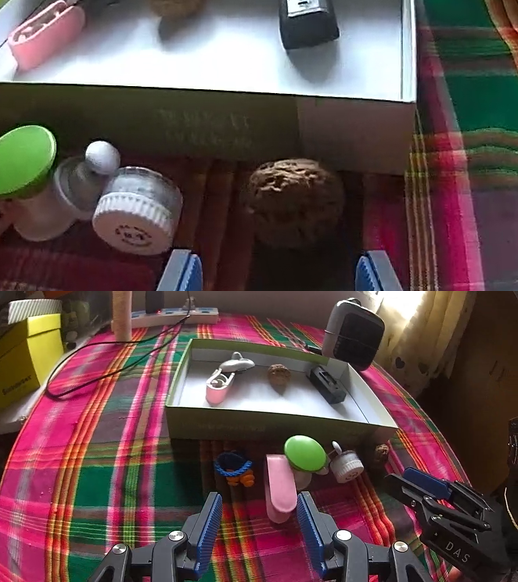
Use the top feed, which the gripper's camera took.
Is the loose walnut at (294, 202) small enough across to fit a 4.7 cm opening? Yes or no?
yes
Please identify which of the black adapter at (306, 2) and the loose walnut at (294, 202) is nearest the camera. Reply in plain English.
In the comparison between the black adapter at (306, 2) and the loose walnut at (294, 202), the closer to the camera is the loose walnut.
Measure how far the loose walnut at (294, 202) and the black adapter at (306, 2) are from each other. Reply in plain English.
As the crow flies, the loose walnut at (294, 202) to the black adapter at (306, 2) is 0.112 m.
